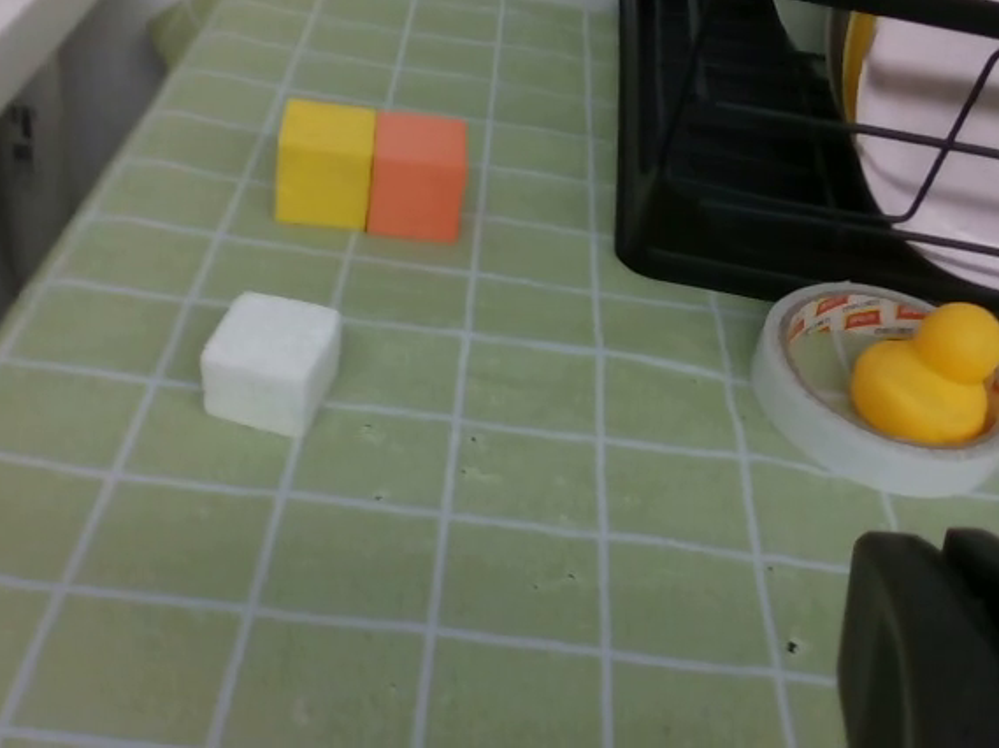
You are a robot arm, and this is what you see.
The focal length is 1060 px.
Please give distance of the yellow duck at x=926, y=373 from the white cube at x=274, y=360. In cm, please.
About 20.2 cm
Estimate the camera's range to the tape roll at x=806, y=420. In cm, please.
About 33.0 cm
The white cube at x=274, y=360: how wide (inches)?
About 1.5 in
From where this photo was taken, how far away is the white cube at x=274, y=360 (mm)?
About 294 mm
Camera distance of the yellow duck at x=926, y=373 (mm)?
About 338 mm
